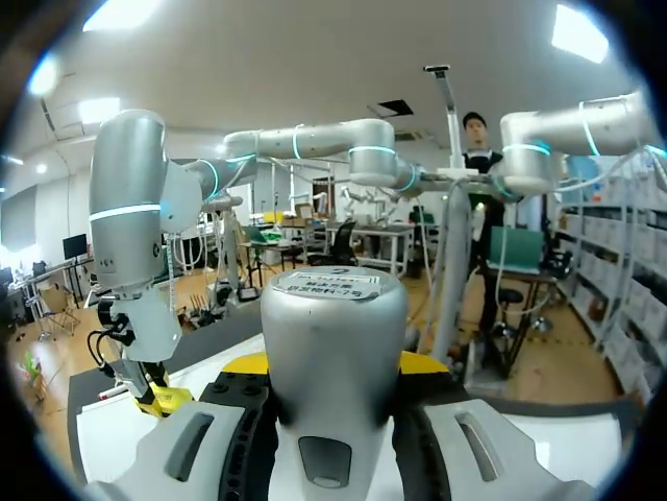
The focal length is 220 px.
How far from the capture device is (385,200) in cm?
344.0

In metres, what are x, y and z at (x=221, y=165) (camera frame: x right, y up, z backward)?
(-0.292, 0.231, -0.458)

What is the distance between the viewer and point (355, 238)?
417.2 cm

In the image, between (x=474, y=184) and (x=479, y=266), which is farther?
(x=479, y=266)

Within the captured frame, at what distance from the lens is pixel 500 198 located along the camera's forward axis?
2.013ft

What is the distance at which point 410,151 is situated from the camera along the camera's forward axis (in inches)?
168.95

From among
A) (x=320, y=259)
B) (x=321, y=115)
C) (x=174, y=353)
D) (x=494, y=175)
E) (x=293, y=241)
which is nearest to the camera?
(x=174, y=353)

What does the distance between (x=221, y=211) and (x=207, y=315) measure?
0.985 m

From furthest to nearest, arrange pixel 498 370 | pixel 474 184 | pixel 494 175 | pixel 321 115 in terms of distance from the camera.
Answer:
1. pixel 321 115
2. pixel 498 370
3. pixel 474 184
4. pixel 494 175

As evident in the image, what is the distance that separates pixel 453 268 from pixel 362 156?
65.6 cm

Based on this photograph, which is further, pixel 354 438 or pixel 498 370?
pixel 498 370

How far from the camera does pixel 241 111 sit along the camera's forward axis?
2514 mm

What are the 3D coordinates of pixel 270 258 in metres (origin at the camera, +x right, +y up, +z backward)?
(-1.300, 0.001, -4.061)

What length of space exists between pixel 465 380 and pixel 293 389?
109.1cm

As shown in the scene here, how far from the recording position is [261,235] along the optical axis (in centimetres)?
227.9

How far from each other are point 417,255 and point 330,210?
2463 millimetres

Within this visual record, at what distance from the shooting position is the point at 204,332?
0.509 meters

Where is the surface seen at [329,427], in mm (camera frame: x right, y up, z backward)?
(-3, -61, -63)

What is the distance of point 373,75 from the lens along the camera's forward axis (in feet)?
6.068

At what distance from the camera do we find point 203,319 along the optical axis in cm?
169.7

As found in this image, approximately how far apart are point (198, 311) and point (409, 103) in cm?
369.0

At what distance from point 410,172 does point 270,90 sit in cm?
255.5

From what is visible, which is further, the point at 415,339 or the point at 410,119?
the point at 410,119
